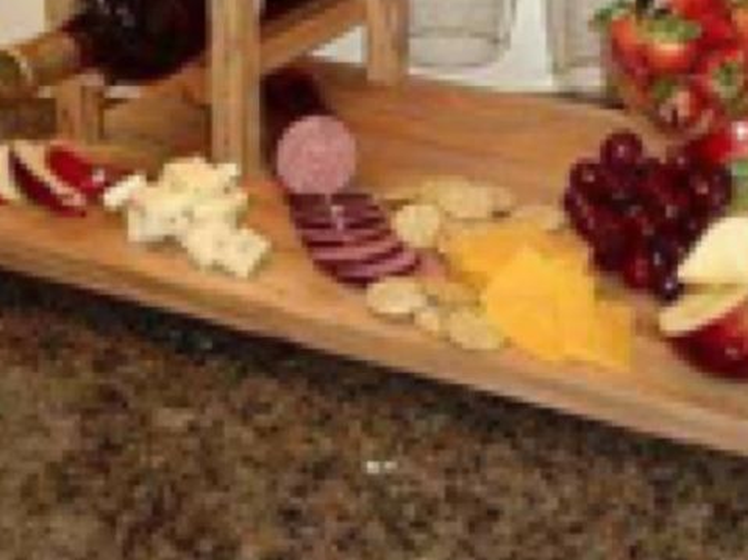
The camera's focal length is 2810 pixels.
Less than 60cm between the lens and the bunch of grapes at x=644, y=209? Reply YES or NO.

NO

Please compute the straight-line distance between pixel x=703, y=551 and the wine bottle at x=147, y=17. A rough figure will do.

That's roughly 46cm.

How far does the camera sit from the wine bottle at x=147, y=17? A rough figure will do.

About 155cm from the camera.

